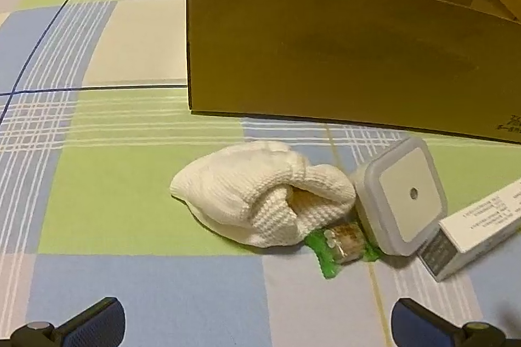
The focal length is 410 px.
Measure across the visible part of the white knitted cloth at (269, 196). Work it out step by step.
Physical size ≈ 9.7 cm
Edges: (193, 161), (328, 224)
Apparent size = √((328 - 193)² + (224 - 161)²) = 149 px
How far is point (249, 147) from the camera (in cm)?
27.7
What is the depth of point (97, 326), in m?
0.115
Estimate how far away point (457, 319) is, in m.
0.240
